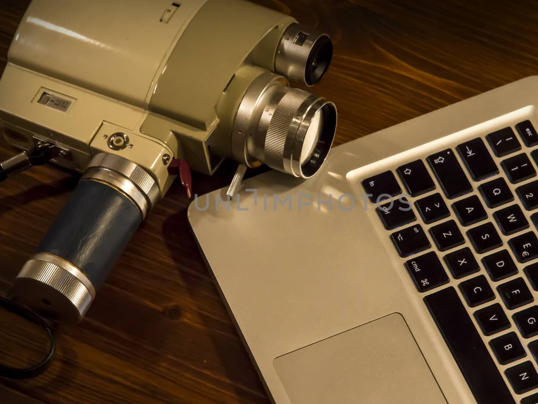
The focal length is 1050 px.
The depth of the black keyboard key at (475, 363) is 0.584 m.
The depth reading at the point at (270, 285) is 0.596 m.
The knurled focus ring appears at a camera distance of 0.589 m.
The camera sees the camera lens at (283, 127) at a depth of 0.589 m.
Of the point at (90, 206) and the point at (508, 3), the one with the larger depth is the point at (508, 3).
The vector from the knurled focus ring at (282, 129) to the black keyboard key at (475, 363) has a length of 0.168 m.
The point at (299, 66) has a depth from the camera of 0.622 m.
